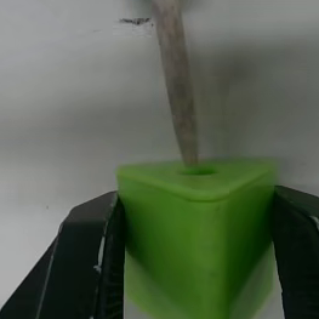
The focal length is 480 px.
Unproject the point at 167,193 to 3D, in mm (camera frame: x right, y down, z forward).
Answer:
(1, 6, 81)

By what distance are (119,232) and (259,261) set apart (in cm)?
2.7

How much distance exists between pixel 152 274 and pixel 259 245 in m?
0.02

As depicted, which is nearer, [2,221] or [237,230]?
[237,230]

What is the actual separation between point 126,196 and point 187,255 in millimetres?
20

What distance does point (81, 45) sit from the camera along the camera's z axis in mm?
101

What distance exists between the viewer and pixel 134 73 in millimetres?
101

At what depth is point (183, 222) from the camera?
7.8 cm

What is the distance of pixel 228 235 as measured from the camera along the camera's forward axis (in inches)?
3.05

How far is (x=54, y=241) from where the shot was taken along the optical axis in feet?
0.25

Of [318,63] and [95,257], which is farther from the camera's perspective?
[318,63]

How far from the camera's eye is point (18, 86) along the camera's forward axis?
0.10 m

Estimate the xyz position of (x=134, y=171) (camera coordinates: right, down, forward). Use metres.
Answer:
(-0.005, 0.002, 0.093)

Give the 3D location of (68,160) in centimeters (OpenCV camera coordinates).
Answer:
(-2.0, 0.0, 10.2)

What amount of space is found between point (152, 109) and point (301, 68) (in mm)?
33

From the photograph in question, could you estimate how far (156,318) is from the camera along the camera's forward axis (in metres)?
0.09

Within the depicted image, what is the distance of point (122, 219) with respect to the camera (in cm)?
9.1

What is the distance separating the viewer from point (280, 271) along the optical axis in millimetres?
89

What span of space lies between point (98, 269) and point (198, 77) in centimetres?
4.9
